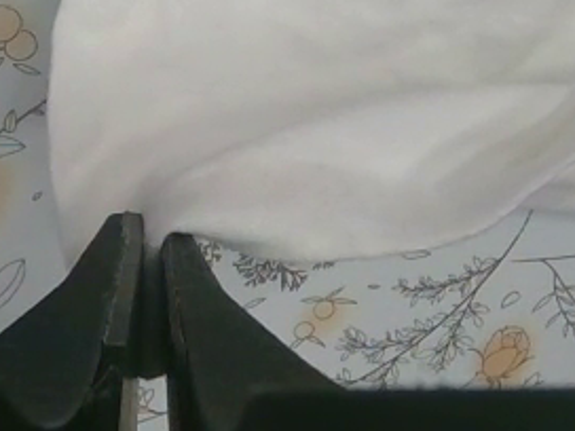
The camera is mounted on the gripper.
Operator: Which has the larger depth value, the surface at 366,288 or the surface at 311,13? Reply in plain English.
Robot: From the camera's viewpoint, the farther of the surface at 366,288 and the surface at 311,13 is the surface at 366,288.
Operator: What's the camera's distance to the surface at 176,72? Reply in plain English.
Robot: The camera is separated from the surface at 176,72 by 19.6 cm.
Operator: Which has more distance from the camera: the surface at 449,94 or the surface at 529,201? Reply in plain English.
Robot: From the camera's viewpoint, the farther of the surface at 529,201 and the surface at 449,94 is the surface at 529,201.
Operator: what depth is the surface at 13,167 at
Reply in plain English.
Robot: Judging by eye, the surface at 13,167 is 21.9 cm from the camera.
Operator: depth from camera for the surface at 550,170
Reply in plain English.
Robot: In this image, the depth of the surface at 550,170 is roughly 22.4 cm.
